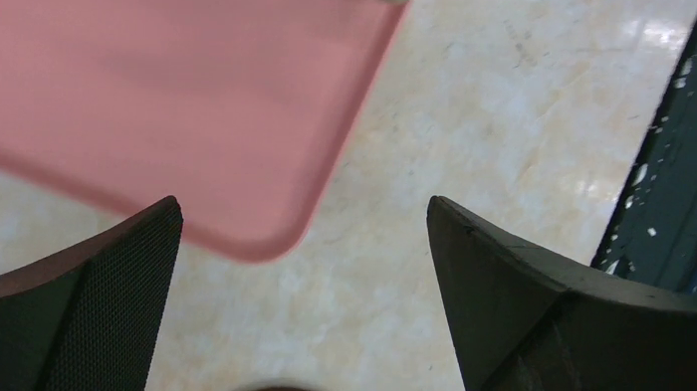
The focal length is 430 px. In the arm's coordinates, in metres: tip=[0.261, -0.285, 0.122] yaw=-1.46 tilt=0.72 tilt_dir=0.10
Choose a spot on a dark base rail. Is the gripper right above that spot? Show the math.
Dark base rail: pixel (672, 193)
Where the gripper would land: (302, 159)
Error right in the picture ~ 0.233 m
Error up in the picture ~ -0.024 m
Picture right, in the arm's axes = (cos(yaw), sin(yaw)) = (cos(-1.46), sin(-1.46)) = (0.111, -0.994)
Picture up, in the arm's axes = (-sin(yaw), cos(yaw)) = (0.994, 0.111)
Move = error right * picture right + error up * picture up = 0.233 * (0.111, -0.994) + (-0.024) * (0.994, 0.111) = (0.002, -0.234) m
New position = tip + move = (0.261, -0.285) + (0.002, -0.234) = (0.263, -0.519) m
Distance to move = sqrt(0.002**2 + (-0.234)**2) = 0.234 m
Lined up (within 0.02 m)? 0.234 >= 0.02, so no
